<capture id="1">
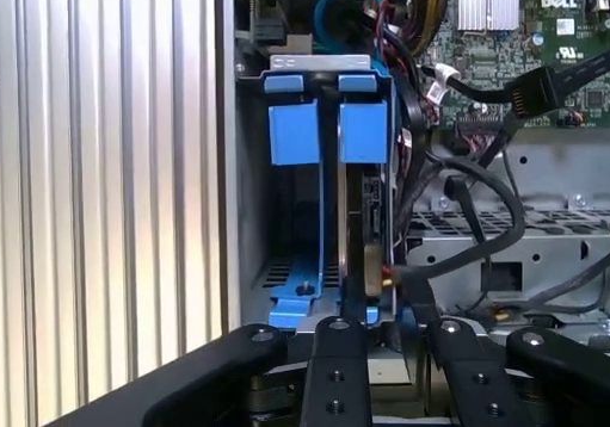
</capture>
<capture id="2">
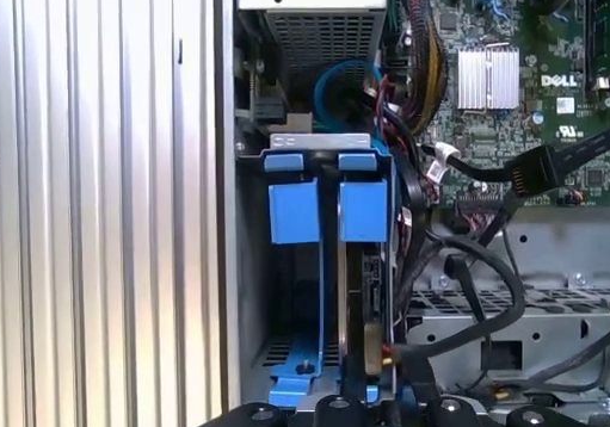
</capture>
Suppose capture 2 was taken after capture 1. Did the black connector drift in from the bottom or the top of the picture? the top
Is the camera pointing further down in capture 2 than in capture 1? no
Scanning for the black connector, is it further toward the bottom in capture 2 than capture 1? yes
